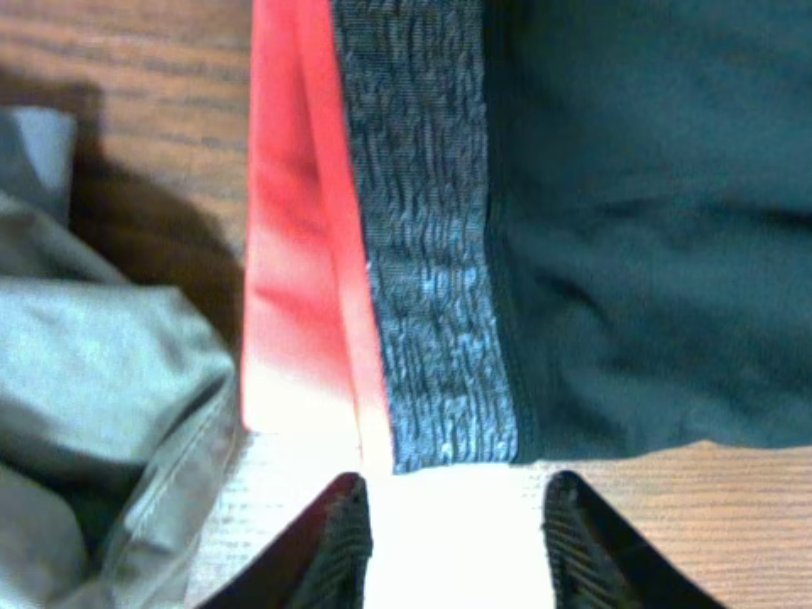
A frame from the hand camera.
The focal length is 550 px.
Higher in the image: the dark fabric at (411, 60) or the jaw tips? the dark fabric at (411, 60)
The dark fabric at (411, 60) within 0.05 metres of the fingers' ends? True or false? false
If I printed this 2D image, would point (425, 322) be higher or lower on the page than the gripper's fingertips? higher
